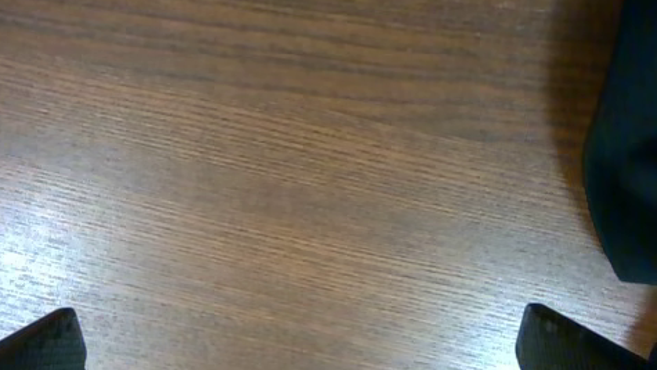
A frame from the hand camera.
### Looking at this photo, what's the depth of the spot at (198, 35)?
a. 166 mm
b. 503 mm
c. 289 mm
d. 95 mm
a

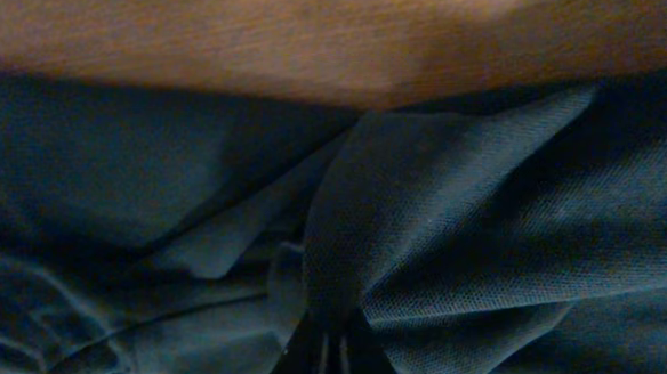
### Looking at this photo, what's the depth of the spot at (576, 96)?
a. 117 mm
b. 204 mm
a

